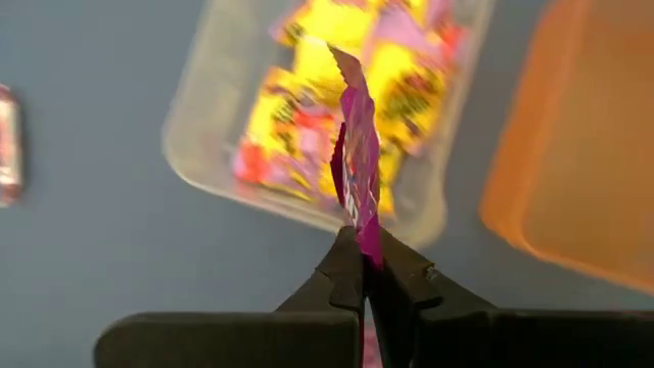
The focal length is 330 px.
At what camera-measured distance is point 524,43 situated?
0.782 feet

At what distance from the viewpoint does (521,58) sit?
0.238 m

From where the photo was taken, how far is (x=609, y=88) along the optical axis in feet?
0.768

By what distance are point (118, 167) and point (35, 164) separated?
0.215 ft

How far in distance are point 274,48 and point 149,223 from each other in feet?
0.526

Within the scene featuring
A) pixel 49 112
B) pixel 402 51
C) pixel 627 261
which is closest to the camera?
pixel 402 51

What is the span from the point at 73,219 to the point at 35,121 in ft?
0.268

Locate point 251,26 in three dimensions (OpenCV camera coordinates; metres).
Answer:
(-0.058, -0.121, 0.247)

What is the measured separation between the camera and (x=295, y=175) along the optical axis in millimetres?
214

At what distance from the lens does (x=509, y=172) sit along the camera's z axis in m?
0.208

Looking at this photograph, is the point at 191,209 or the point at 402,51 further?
the point at 191,209

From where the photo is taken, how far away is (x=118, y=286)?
24.6 cm

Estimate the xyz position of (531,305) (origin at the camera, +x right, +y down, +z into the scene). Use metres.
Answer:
(0.144, 0.084, 0.233)

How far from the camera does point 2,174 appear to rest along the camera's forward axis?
0.798ft

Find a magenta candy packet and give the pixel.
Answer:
(360, 163)

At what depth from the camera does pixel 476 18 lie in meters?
0.236

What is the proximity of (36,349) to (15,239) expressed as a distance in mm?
84

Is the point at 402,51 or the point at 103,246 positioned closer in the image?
the point at 402,51
